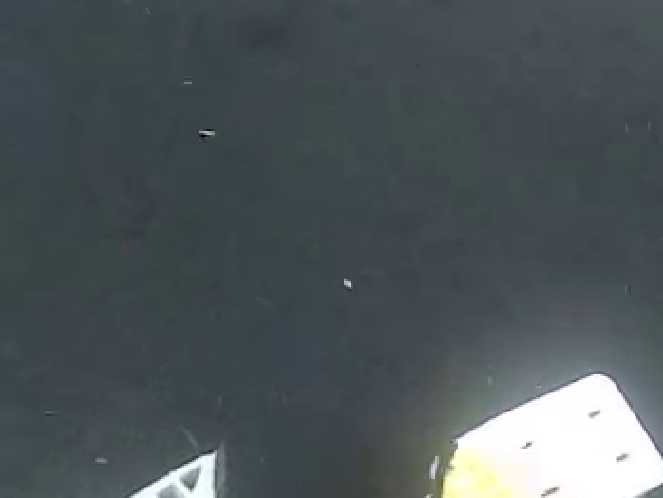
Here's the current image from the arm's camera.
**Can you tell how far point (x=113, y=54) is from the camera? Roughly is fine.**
around 27 cm

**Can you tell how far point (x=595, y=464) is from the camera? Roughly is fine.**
around 20 cm

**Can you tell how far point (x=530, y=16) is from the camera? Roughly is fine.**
around 32 cm

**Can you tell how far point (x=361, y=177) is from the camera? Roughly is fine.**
around 26 cm

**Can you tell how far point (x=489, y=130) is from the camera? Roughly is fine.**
around 28 cm

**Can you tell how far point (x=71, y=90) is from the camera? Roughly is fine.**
around 26 cm

